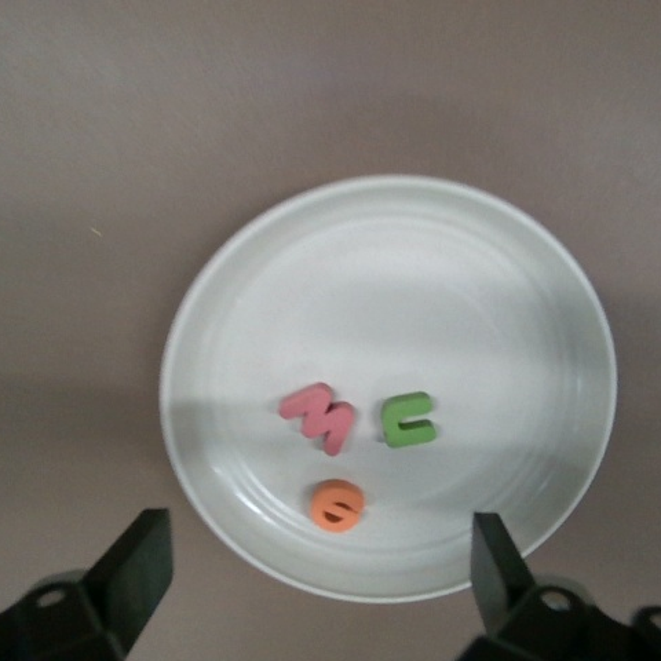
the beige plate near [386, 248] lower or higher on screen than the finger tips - higher
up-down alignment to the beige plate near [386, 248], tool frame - up: 88 mm
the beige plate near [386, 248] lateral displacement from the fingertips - right: 22 mm
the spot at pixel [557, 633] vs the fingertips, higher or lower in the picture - lower
